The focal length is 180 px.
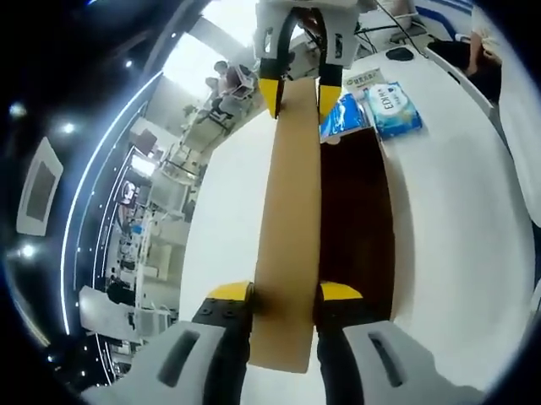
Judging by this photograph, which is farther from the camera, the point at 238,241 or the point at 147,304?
the point at 147,304

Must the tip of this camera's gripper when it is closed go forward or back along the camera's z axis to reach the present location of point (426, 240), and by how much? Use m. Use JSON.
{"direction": "forward", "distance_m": 0.080}

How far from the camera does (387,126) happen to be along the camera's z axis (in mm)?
272

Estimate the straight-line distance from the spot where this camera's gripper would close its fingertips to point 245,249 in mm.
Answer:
380

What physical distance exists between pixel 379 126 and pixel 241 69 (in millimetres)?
2979

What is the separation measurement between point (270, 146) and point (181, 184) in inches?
76.08

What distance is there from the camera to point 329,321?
6.5cm

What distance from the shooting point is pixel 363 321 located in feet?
0.197

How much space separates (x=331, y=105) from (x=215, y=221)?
621 millimetres

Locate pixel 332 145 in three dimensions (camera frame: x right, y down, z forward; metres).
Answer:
(0.096, -0.112, 0.306)

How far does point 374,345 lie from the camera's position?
44mm

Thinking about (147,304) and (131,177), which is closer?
(147,304)

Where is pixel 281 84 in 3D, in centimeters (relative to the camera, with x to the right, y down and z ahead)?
(0.2, -11.9, 14.7)

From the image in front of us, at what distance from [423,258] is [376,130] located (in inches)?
9.87

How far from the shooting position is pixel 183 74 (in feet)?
10.684

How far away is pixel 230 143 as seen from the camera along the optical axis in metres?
0.888

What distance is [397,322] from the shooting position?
0.605 ft

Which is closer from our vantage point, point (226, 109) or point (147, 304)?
point (147, 304)

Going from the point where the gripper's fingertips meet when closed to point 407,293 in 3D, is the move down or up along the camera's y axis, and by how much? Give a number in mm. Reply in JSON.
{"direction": "down", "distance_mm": 82}

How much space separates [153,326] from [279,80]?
9.505 ft

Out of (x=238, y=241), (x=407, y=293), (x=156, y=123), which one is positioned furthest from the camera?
(x=156, y=123)

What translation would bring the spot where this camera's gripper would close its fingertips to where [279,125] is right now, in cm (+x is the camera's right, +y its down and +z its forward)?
(0.2, -12.7, 3.2)

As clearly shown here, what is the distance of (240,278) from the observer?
0.455 m

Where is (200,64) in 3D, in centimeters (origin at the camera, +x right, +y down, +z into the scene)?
(-204.4, -364.5, 316.4)

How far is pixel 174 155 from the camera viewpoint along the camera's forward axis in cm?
288.5

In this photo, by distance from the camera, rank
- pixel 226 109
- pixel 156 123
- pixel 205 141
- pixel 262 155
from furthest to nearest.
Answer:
pixel 156 123 > pixel 205 141 > pixel 226 109 > pixel 262 155

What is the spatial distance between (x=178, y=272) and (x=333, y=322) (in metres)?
3.460
